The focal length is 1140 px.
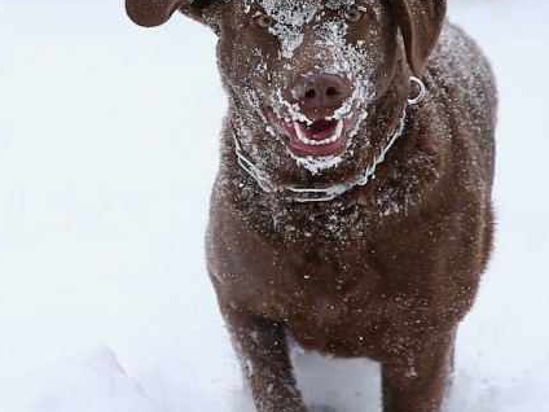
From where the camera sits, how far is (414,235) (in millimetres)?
3191

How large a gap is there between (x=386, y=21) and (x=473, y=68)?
1.16 meters

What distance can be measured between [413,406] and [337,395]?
0.71 meters

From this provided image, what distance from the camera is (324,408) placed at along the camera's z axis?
159 inches

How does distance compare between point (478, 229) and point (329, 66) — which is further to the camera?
point (478, 229)

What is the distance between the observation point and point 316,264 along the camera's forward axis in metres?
3.21

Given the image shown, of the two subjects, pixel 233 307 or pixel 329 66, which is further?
pixel 233 307

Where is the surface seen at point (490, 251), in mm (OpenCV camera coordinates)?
(708, 151, 3739)

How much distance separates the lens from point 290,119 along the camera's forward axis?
295cm

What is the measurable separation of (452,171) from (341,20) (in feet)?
1.92

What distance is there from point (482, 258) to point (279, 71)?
1.01 m

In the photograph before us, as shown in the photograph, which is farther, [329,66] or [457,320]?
[457,320]

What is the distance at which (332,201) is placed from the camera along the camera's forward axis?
3222 mm

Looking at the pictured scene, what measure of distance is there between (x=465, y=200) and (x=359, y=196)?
1.12ft

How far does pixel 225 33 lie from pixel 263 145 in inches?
13.4

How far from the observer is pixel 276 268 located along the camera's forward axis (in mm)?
3229

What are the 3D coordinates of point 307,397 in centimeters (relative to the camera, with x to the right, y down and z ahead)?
(12, 70, 415)

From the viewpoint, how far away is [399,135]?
10.7 ft

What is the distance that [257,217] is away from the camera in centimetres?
329

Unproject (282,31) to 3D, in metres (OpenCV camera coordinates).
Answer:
(0.02, -0.47, 3.05)

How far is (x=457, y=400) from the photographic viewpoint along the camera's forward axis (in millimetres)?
4245
